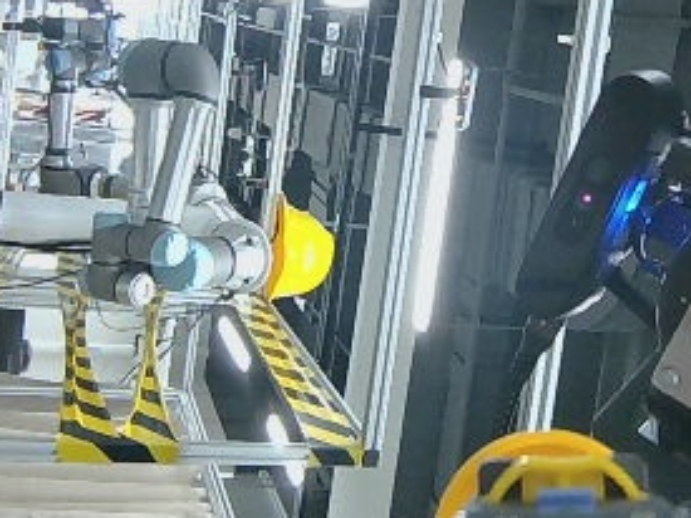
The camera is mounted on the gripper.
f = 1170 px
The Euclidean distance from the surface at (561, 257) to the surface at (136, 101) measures 229 centimetres.
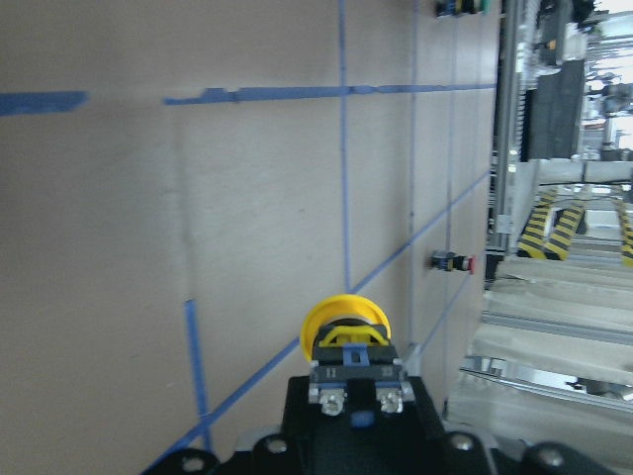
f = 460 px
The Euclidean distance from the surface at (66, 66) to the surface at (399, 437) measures 24 centimetres.
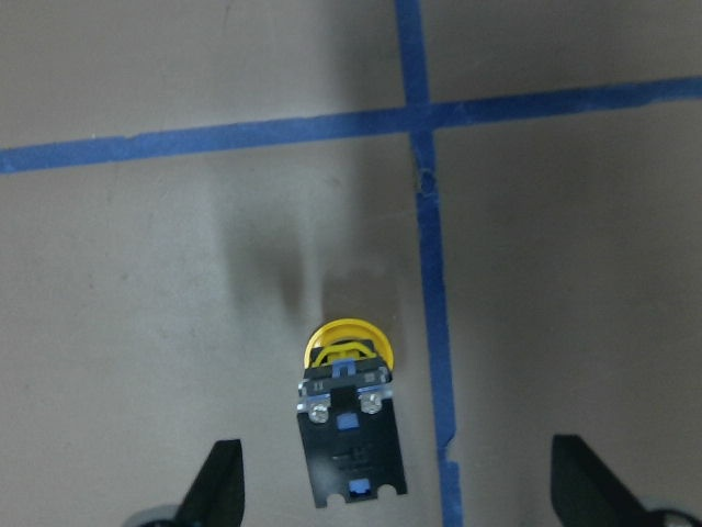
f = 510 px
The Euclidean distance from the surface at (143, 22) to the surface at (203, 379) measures 14 centimetres.
